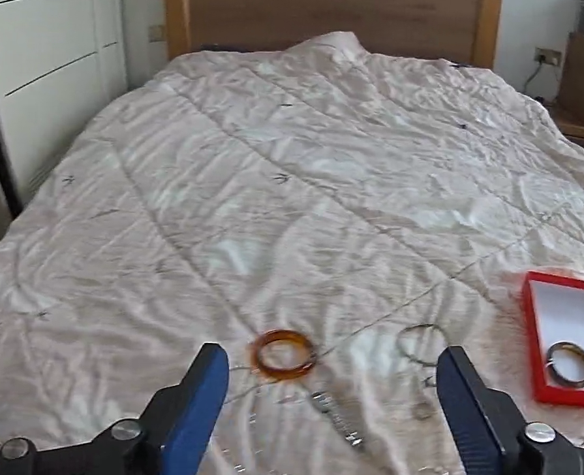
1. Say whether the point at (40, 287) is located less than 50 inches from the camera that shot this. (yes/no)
yes
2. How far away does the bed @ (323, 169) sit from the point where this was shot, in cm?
83.6 centimetres
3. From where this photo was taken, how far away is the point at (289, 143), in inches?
37.5 inches
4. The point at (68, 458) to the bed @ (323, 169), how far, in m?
0.801 metres
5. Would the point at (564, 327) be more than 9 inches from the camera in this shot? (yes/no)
yes
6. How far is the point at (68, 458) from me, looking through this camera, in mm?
66 millimetres
